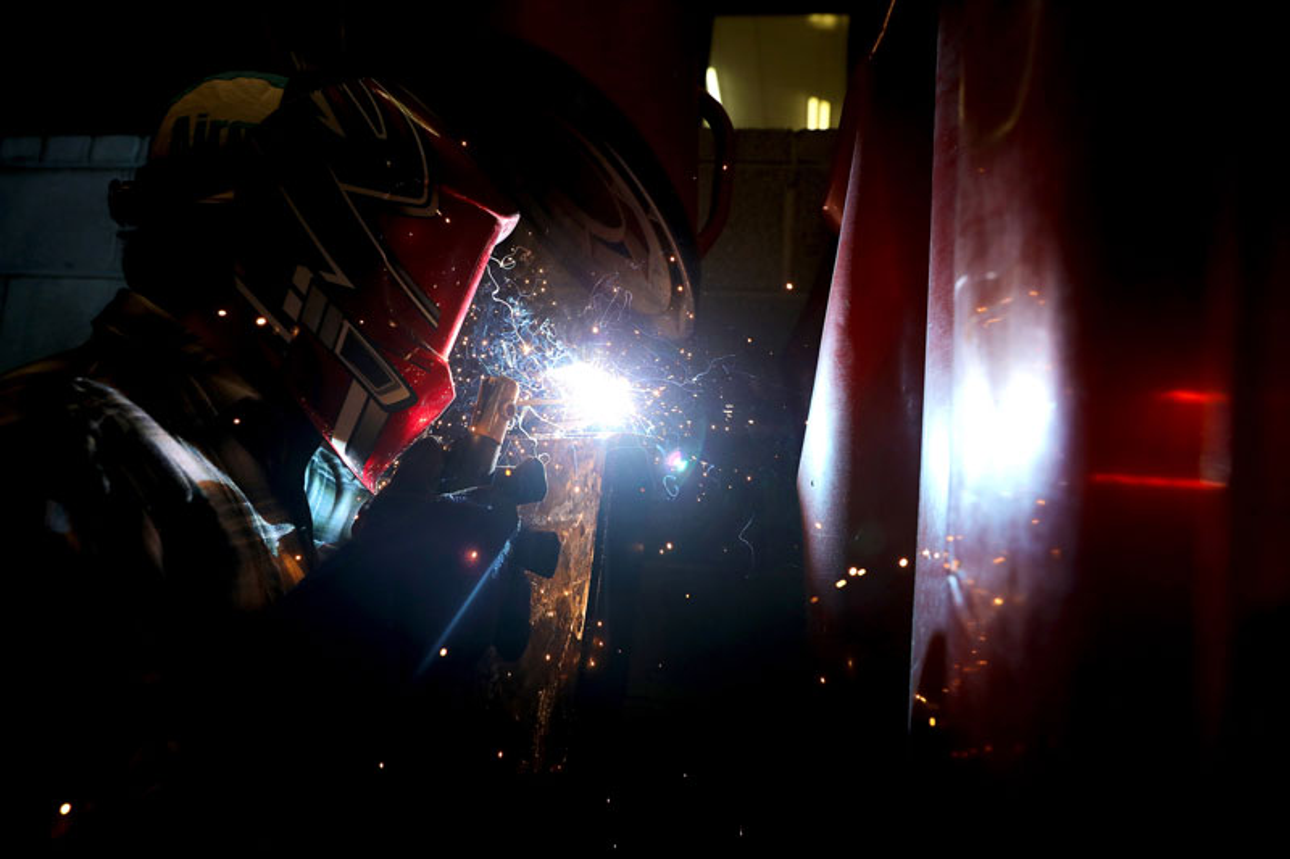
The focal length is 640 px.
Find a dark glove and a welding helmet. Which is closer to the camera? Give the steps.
Dark glove: at (424, 577), depth ~ 46.7 cm
Welding helmet: at (347, 244), depth ~ 54.5 cm
Compare the depths: 46.7 < 54.5
Answer: dark glove
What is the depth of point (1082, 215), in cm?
28.4
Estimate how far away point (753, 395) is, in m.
0.754
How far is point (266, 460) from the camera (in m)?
0.547
